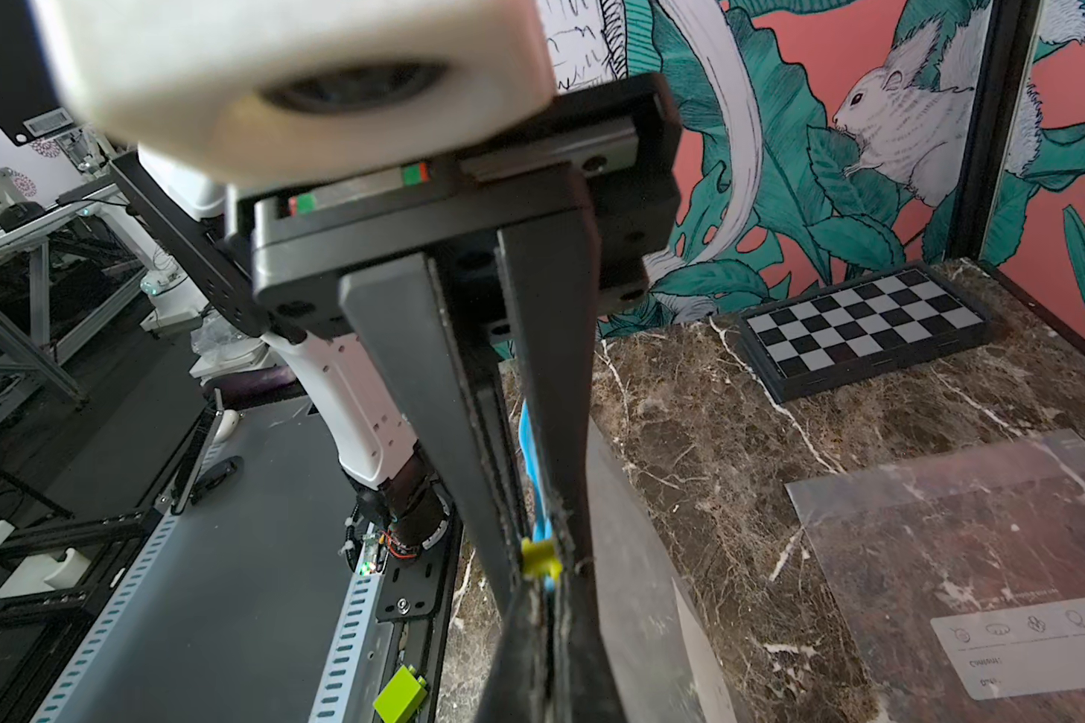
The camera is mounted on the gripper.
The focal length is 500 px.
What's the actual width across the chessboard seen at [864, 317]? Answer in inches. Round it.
Approx. 5 inches.
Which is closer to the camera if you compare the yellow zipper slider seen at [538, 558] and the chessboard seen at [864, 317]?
The yellow zipper slider.
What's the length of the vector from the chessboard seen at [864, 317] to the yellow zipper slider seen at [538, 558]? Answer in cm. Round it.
Approx. 65 centimeters.
